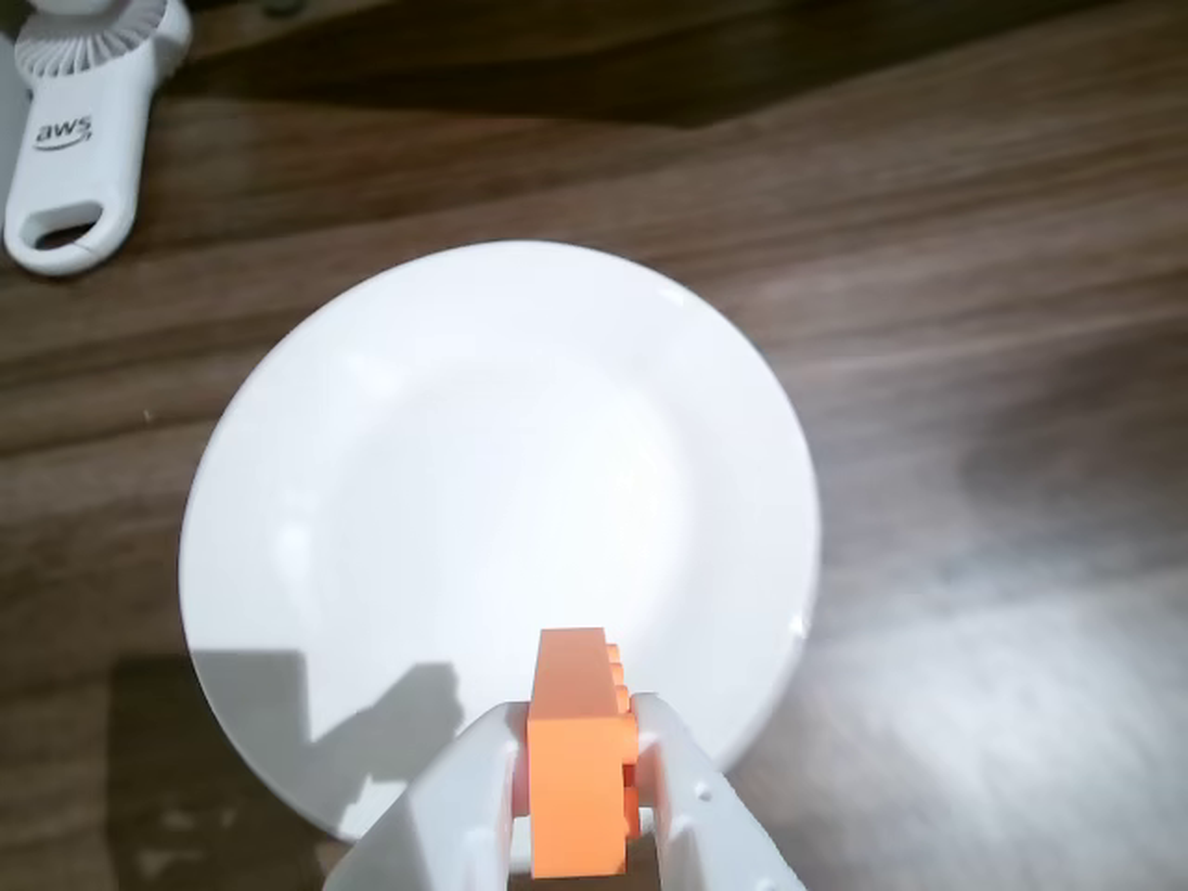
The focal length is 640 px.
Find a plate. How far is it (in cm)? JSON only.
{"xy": [509, 440], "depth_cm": 21.3}
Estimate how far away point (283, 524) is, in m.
0.20
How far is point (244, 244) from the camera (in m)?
0.27
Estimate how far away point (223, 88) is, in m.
0.32
